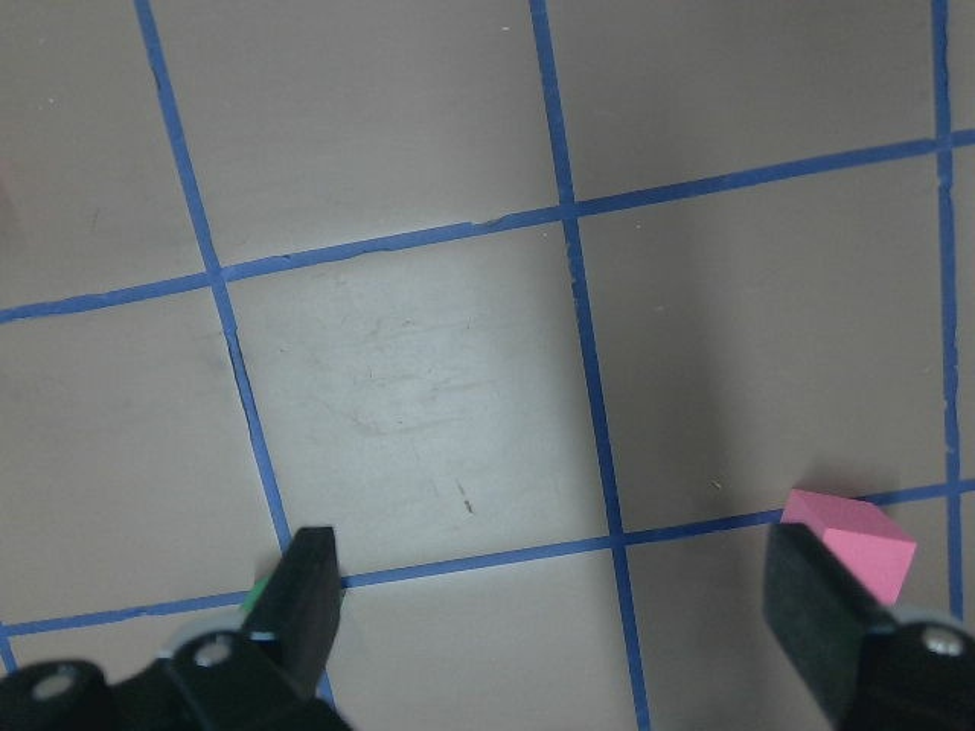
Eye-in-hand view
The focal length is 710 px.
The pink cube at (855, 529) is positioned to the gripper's right.
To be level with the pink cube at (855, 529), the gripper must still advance 28 centimeters.
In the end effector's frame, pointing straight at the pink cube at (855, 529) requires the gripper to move down.
